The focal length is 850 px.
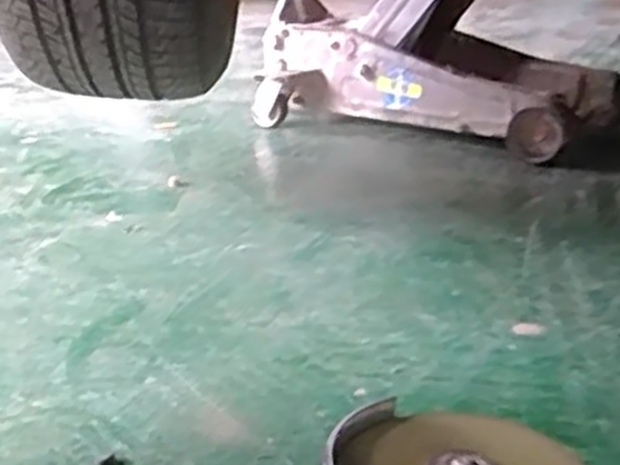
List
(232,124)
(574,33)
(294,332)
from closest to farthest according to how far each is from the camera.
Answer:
1. (294,332)
2. (232,124)
3. (574,33)

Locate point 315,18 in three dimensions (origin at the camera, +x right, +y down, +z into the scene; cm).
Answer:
(0.0, -36.8, 156.5)

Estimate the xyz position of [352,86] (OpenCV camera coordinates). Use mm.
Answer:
(59, -229, 1435)

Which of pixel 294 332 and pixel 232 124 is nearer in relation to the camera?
pixel 294 332

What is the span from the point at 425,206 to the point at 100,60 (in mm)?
437

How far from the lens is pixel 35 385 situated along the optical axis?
615 millimetres

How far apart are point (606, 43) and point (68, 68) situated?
2177 mm

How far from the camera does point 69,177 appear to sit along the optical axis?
46.24 inches

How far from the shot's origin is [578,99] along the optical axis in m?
1.348

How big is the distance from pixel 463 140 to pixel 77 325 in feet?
2.546

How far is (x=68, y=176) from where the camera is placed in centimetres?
118.5

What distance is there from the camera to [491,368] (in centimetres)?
66.6

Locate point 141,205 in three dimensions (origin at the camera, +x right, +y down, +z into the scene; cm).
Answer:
(-21.3, -3.4, 106.6)

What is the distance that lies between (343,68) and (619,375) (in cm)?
88.4

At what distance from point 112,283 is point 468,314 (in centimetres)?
32.6

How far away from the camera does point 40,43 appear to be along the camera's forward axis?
772 mm

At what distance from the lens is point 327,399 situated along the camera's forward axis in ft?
1.999

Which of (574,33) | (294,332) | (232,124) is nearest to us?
(294,332)

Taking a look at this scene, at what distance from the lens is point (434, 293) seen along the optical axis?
2.622ft

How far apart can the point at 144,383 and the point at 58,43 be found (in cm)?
33.2

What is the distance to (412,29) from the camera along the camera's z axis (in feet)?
4.546
